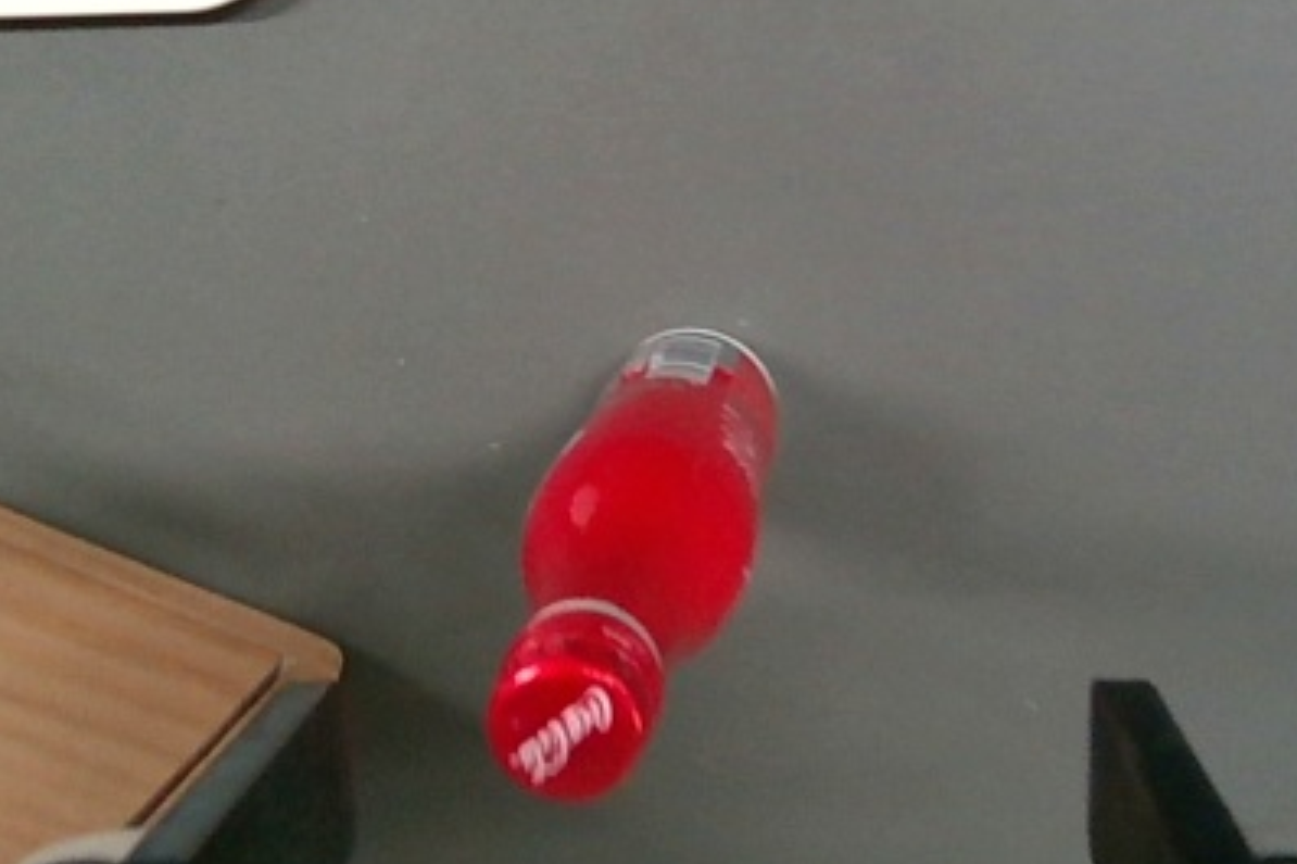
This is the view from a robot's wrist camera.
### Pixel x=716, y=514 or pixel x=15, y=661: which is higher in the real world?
pixel x=716, y=514

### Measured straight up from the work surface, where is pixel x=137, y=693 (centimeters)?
7.7 cm

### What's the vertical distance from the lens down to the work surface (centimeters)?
37.5 cm

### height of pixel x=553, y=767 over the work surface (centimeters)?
18.4 cm

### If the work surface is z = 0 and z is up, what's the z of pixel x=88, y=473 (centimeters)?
0.0 cm

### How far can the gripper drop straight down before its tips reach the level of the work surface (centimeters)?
23.1 cm

